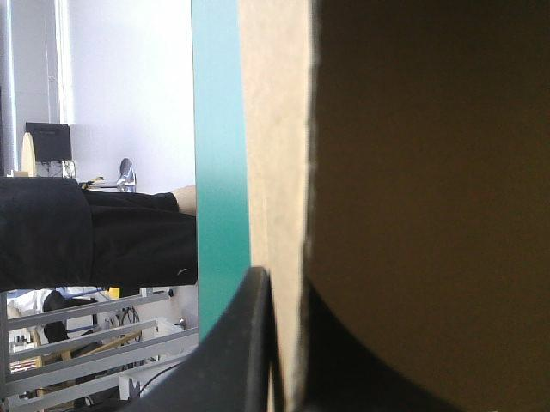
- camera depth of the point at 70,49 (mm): 4078
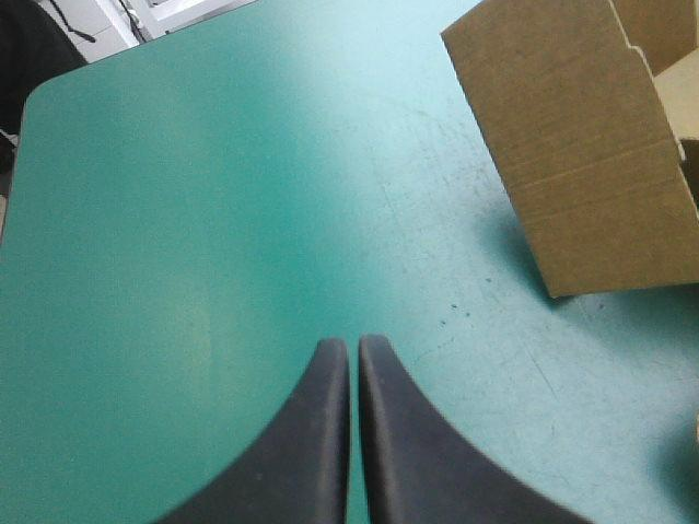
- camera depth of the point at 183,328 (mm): 414
